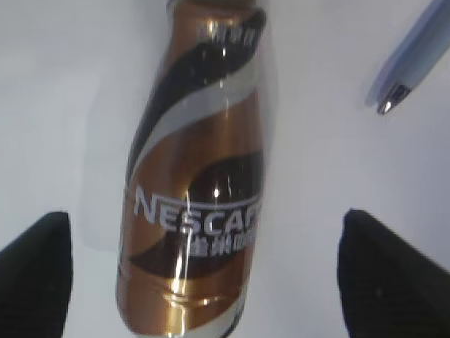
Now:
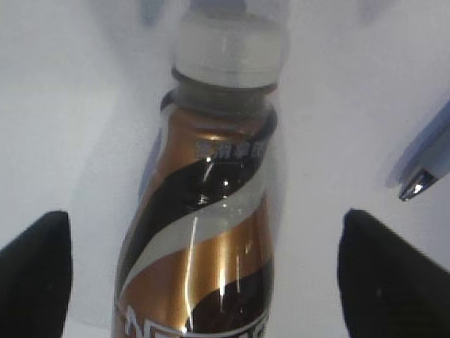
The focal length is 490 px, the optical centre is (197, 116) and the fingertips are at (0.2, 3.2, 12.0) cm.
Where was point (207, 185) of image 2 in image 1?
[206, 66]
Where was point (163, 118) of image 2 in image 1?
[169, 15]
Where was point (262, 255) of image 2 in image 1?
[253, 141]
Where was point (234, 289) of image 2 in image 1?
[229, 165]
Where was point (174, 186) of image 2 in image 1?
[178, 70]
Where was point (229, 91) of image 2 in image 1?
out of view
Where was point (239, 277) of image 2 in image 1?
[233, 154]
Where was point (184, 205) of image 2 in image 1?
[187, 86]
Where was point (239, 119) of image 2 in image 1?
[233, 8]
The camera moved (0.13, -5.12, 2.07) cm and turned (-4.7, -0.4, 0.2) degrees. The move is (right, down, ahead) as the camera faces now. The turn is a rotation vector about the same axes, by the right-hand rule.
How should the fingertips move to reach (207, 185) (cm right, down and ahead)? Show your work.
Same point in image 1: (206, 66)
Lens distortion: small
Corrected for the turn = (206, 66) rotated by (4.7, 0.4, -0.2) degrees = (209, 25)
Parallax in y = 25 − 185 = -160 px
Pixels from centre = 25 − 116 = -91 px
Depth = (focal length × move down − pixels from centre × move ahead) / parallax = (490 × (-5.12) − (-91) × 2.07) / (-160) = (-2508.8 − (-188.37)) / (-160) = -2320.43 / (-160) = 14.5 cm
Right of the camera = (x − centre x) × depth / focal length = (207 − 197) × 14.5 / 490 = 0.3 cm
Down from the camera = (y − centre y) × depth / focal length = (185 − 116) × 14.5 / 490 = 2.0 cm
From the fingertips = (right, down, depth) − fingertips = (0.3, 2.0, 14.5) − (0.2, 3.2, 12.0) = (0.1, -1.2, 2.5) cm
If I closed now, would that point be between the fingertips? no
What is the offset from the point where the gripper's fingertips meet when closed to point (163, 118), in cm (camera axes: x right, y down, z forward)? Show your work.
Same point in image 1: (169, 15)
Lens distortion: small
Corrected for the turn = (169, 15) rotated by (4.7, 0.4, -0.2) degrees = (171, -28)
Parallax in y = -28 − 118 = -146 px
Pixels from centre = -28 − 116 = -144 px
Depth = (focal length × move down − pixels from centre × move ahead) / parallax = (490 × (-5.12) − (-144) × 2.07) / (-146) = (-2508.8 − (-298.08)) / (-146) = -2210.72 / (-146) = 15.1 cm
Right of the camera = (x − centre x) × depth / focal length = (163 − 197) × 15.1 / 490 = -1.0 cm
Down from the camera = (y − centre y) × depth / focal length = (118 − 116) × 15.1 / 490 = 0.1 cm
From the fingertips = (right, down, depth) − fingertips = (-1.0, 0.1, 15.1) − (0.2, 3.2, 12.0) = (-1.2, -3.1, 3.1) cm
If I closed now, would that point be between the fingertips? no
